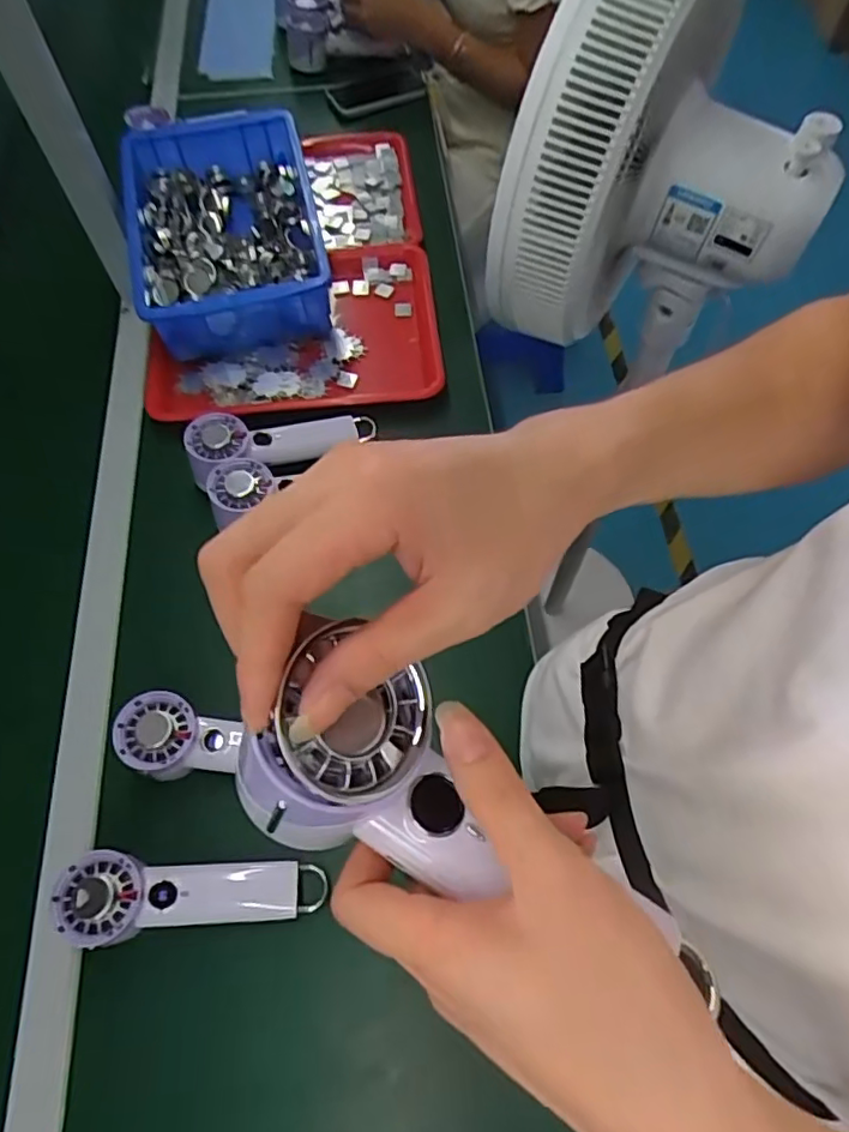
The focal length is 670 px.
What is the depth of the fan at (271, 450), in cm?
71.7
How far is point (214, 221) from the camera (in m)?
0.744
